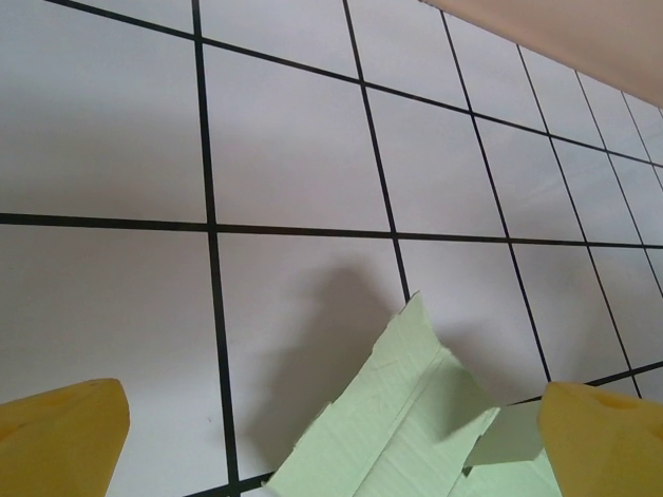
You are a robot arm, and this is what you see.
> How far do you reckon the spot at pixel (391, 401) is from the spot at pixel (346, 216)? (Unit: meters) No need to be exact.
Roughly 0.09 metres.
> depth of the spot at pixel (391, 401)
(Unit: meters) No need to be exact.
The spot at pixel (391, 401) sits about 0.17 metres away.
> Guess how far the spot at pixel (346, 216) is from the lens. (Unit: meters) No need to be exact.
That's 0.22 metres.
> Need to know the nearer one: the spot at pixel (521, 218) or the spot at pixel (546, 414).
The spot at pixel (546, 414), it seems.
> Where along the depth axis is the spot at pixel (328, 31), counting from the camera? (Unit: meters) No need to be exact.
Maybe 0.26 metres.
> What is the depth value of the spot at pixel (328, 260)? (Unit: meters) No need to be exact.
0.20 metres from the camera.
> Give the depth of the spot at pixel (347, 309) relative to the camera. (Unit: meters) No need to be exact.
Around 0.20 metres.
